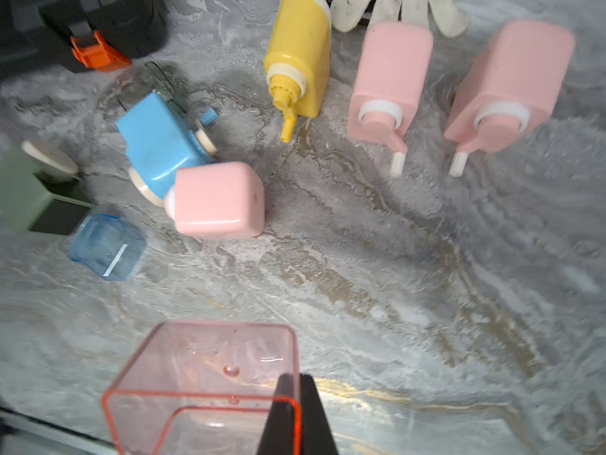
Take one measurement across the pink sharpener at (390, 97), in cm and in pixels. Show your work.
Real size ≈ 5.2 cm
Opposite edges: (353, 89), (419, 104)
Size in the image = √((419 − 353)² + (104 − 89)²) = 68 px
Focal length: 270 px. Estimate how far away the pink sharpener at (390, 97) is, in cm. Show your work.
Depth = focal length × real size ÷ size in the image = 270 × 5.2 ÷ 68 = 20.6 cm
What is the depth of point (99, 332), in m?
0.294
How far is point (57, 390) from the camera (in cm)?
29.0
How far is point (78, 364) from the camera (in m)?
0.292
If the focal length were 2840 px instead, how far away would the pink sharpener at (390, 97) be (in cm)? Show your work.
Depth = focal length × real size ÷ size in the image = 2840 × 5.2 ÷ 68 = 217.2 cm
